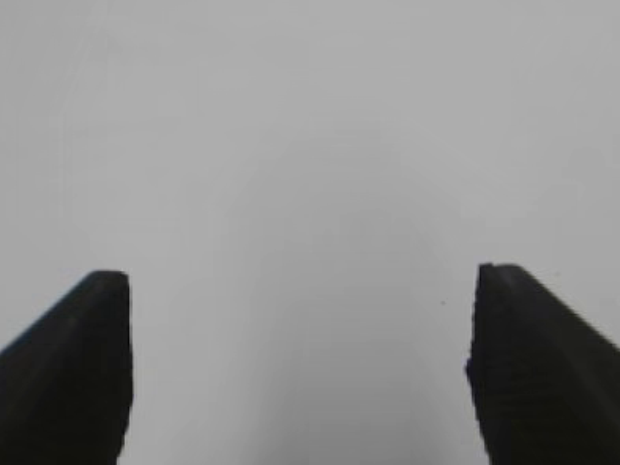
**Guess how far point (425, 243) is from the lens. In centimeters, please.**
40.2

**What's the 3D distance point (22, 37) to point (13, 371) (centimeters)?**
42.6

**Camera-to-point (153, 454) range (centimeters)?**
34.4

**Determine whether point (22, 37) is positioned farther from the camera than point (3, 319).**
Yes.

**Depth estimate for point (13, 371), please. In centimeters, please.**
8.9

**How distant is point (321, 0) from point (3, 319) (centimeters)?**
27.2

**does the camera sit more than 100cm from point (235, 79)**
No.

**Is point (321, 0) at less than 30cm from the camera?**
No.

